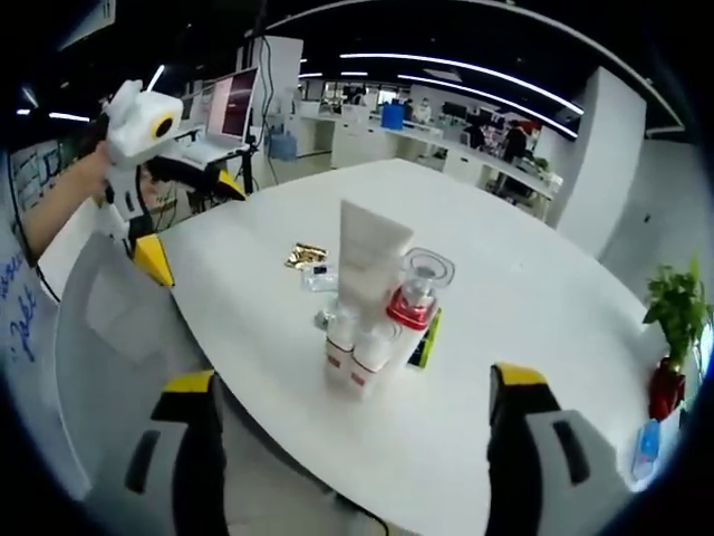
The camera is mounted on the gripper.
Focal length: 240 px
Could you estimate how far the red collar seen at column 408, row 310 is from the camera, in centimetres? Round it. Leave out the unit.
17
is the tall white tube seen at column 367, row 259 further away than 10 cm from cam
Yes
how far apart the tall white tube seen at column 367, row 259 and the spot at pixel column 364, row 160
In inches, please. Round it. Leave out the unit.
107
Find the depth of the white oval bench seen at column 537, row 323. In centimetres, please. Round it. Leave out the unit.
34
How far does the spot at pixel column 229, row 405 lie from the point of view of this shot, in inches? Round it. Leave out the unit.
8
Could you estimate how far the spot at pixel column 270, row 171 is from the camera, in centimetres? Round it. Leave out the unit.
269
